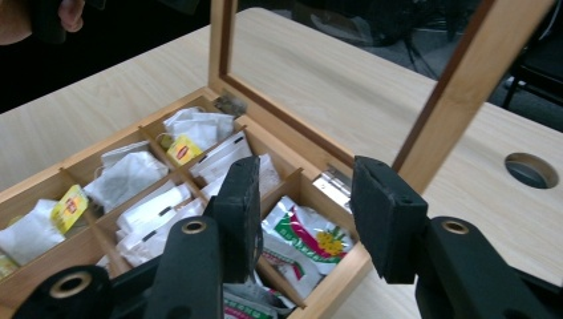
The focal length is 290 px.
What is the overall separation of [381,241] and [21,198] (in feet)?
0.897

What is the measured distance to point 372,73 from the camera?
43.4cm

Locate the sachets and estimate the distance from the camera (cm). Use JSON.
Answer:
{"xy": [302, 242], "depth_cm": 20.5}

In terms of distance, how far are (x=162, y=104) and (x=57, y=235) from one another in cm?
24.4

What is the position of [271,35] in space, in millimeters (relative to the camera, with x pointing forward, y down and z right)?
(520, -223, -17)

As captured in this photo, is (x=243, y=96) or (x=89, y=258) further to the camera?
(x=243, y=96)

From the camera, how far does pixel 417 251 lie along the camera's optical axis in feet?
0.236

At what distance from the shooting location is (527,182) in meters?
0.302

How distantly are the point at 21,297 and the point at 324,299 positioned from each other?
20.1cm

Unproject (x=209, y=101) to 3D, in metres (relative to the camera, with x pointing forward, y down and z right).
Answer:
(0.286, -0.057, -0.071)

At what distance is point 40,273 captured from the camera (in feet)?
0.632

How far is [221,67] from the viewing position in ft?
0.923

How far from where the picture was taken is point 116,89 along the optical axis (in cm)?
43.1

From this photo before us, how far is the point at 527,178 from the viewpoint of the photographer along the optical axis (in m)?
0.306

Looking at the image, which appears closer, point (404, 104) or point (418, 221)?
point (418, 221)

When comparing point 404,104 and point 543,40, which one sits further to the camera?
point 543,40

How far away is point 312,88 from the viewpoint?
0.414 m

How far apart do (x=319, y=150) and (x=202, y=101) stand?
0.141m
